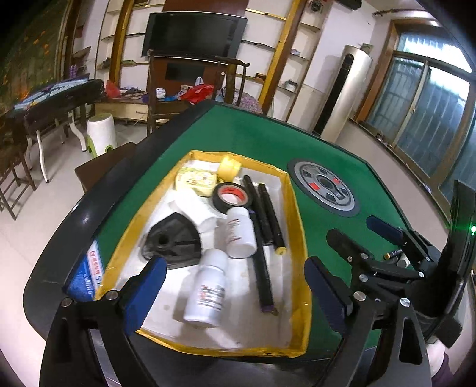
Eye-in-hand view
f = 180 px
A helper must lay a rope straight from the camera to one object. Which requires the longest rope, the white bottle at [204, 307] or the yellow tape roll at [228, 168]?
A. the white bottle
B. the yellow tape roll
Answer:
B. the yellow tape roll
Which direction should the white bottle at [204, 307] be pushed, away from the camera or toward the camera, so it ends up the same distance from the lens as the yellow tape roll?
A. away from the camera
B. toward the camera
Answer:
A. away from the camera
